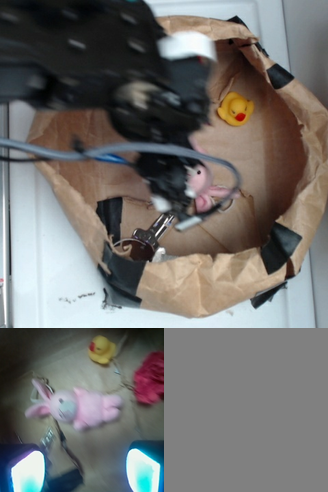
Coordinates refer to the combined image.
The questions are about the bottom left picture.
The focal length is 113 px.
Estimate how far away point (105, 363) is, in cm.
13.8
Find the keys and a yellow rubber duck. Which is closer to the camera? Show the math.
Keys: at (47, 437), depth ≈ 14.7 cm
Yellow rubber duck: at (101, 350), depth ≈ 12.6 cm
Depths: 12.6 < 14.7
Closer: yellow rubber duck
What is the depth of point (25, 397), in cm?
15.3
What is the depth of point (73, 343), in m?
0.148
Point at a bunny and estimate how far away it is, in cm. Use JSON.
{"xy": [79, 408], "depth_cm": 11.9}
